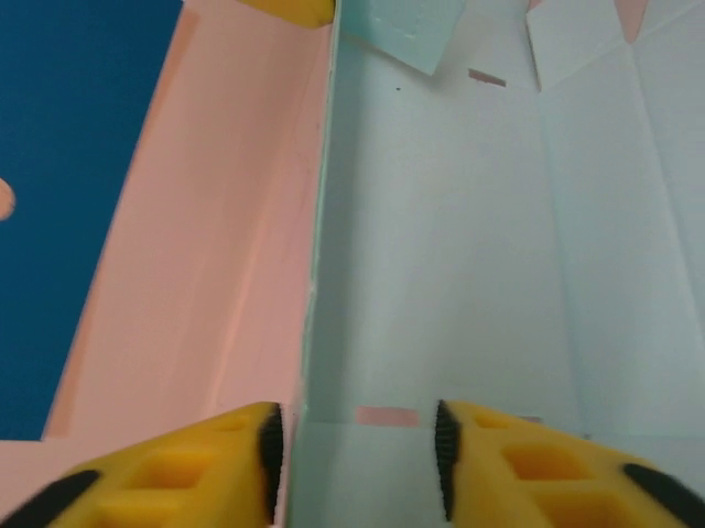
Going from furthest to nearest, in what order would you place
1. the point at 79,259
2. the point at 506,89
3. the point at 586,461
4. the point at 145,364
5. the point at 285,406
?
the point at 145,364
the point at 79,259
the point at 285,406
the point at 506,89
the point at 586,461

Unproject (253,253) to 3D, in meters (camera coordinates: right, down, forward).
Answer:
(-0.104, -0.010, 0.453)

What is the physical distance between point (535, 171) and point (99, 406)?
409 millimetres

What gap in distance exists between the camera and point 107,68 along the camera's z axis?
379mm

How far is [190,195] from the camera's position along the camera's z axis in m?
0.423

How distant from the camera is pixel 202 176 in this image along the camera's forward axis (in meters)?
0.428

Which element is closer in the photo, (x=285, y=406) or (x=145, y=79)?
(x=285, y=406)

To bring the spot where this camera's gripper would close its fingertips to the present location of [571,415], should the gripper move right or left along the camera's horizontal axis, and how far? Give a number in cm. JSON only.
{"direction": "right", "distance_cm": 6.6}

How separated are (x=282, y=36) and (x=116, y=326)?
0.340 metres

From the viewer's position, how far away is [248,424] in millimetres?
80

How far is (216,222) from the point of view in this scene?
0.438 m

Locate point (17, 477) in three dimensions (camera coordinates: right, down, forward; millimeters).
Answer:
(-283, 181, 361)

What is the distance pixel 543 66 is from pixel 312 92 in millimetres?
280

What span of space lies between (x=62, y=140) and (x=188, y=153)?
10.4 centimetres

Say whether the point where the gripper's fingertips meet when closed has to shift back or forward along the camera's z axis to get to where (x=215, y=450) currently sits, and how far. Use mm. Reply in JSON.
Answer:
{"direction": "back", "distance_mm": 22}

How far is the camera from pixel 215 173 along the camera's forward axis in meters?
0.434

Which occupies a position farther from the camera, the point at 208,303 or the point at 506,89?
the point at 208,303

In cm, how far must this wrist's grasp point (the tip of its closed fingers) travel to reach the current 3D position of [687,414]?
9.3

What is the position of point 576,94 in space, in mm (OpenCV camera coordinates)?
(91, -69, 175)

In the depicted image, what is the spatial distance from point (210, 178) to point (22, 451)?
28.9 centimetres

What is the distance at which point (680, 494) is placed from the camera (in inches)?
2.24

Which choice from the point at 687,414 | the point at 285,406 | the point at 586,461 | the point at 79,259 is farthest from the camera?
the point at 79,259

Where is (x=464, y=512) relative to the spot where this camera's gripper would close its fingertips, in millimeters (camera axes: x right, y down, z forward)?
(17, 8, -20)

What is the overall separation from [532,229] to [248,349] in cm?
28.3

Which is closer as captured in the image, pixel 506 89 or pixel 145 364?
pixel 506 89

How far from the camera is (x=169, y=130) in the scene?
0.409 meters

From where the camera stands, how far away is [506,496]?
0.187ft
